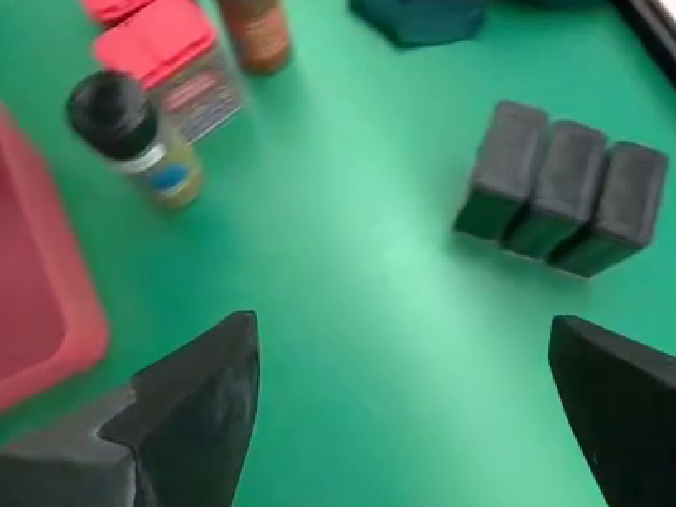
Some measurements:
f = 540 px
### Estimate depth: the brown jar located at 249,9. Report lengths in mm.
336 millimeters.

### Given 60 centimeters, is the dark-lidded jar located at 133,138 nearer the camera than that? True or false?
True.

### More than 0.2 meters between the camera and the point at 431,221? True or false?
True.

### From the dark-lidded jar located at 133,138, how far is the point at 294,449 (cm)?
20.6 centimeters.

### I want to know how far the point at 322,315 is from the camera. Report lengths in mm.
356 millimeters.

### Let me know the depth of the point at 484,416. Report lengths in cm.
33.4 centimeters.

